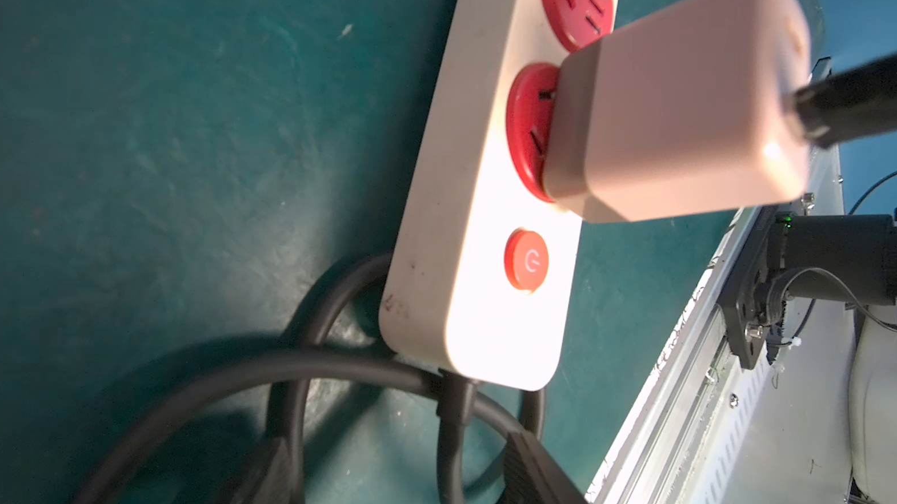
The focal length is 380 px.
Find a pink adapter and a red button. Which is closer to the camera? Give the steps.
Pink adapter: pixel (688, 107), depth ~ 7.4 cm
Red button: pixel (525, 261), depth ~ 9.9 cm
Compare the depths: 7.4 < 9.9
Closer to the camera: pink adapter
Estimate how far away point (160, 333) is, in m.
0.09
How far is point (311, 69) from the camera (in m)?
0.10
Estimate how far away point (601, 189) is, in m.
0.09
